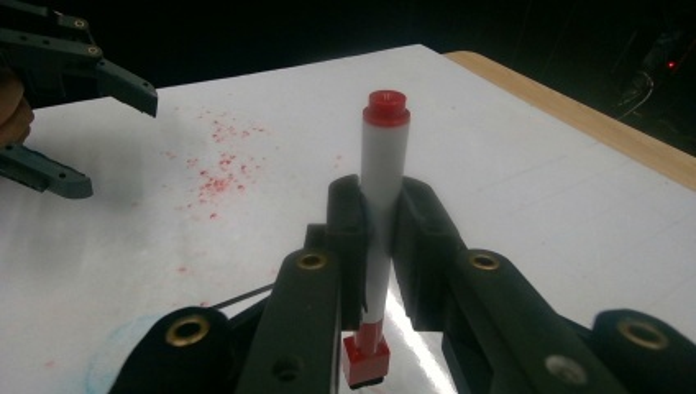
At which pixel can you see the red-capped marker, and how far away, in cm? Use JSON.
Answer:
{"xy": [383, 176], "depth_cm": 8.8}

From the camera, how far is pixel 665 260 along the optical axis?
0.226 meters

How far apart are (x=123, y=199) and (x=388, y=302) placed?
0.197 metres

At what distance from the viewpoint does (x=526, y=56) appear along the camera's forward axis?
127.2 cm

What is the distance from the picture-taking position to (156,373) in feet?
0.162

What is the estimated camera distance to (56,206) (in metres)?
0.244

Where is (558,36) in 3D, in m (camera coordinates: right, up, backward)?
(0.722, 0.546, -1.208)

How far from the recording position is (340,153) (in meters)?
0.301

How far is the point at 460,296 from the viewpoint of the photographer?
2.67 inches

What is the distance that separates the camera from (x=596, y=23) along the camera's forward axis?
1.177 meters

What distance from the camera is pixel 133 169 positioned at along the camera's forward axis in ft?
0.904

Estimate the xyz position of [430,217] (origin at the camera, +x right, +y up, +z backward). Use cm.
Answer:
(1.9, -0.5, -8.0)

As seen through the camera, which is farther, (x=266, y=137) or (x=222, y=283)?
(x=266, y=137)

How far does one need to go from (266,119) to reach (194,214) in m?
0.133

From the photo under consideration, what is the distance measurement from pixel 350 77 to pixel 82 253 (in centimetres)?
31.1

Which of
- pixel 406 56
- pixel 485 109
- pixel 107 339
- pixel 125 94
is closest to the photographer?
pixel 107 339

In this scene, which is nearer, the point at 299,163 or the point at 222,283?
the point at 222,283

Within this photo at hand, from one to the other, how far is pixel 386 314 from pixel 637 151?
0.327 meters
